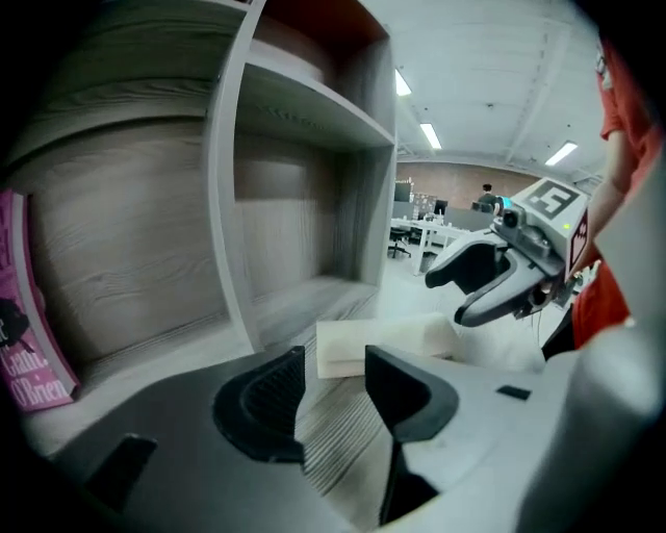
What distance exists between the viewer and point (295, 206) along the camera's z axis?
0.271 meters

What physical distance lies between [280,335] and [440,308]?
0.869 feet

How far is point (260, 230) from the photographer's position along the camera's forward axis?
0.239 metres

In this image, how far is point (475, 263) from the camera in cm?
16.3

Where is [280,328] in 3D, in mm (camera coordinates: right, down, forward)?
(-74, 85, 198)

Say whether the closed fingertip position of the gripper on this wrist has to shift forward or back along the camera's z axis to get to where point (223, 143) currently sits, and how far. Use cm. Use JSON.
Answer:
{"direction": "back", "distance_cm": 3.8}

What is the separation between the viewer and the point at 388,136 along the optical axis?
0.658 ft

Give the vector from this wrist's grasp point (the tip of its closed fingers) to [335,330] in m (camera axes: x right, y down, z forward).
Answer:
(-0.007, 0.019, 0.058)

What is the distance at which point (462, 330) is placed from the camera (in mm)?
190

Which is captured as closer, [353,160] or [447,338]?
[447,338]

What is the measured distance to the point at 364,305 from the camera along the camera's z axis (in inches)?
9.98

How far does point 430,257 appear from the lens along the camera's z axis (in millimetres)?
1976

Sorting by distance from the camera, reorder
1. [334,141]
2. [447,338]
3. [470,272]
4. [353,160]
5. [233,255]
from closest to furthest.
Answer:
[233,255], [447,338], [470,272], [334,141], [353,160]

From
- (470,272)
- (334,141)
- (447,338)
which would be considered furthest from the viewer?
(334,141)

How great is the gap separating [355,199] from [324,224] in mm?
85

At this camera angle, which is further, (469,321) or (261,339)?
(261,339)

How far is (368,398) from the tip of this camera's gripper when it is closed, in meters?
0.071

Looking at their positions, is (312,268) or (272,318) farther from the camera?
(312,268)

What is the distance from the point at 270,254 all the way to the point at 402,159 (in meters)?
5.266

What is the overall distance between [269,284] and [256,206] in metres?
0.142

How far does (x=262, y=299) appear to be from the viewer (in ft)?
0.862

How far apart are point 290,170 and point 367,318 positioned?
275 millimetres

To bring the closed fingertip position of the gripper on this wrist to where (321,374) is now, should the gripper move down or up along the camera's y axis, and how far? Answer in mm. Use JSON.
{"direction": "down", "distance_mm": 54}

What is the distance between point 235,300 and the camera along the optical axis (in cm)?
11.0

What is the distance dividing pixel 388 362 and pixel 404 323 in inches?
4.20

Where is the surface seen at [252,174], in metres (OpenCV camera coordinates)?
(-0.123, -0.138, 0.198)

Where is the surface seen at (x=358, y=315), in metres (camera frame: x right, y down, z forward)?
(0.036, 0.076, 0.229)
